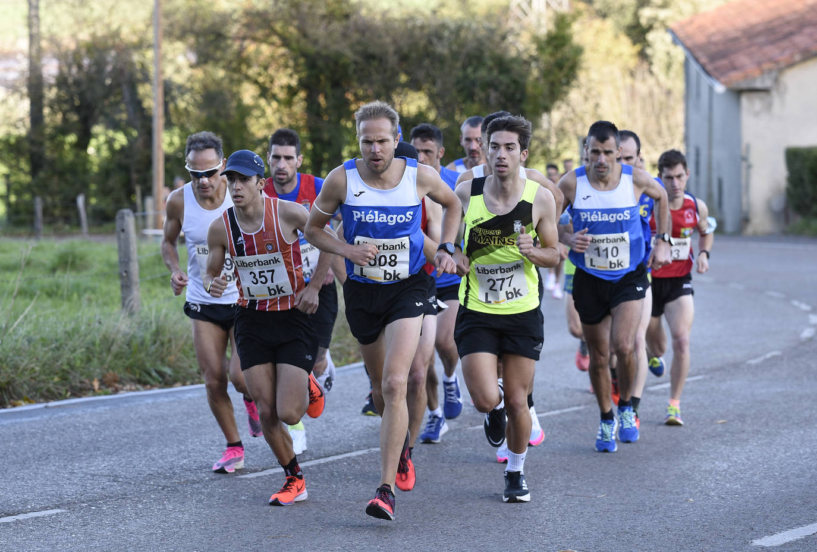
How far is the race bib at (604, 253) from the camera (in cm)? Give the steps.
Endpoints: (584, 252), (629, 252)
Real size ≈ 31.7 cm
Size in the image = 629 - 584 = 45 px
Focal length ≈ 2170 px
Distance = focal length * real size / size in the image = 2170 * 31.7 / 45 = 1528.6 cm
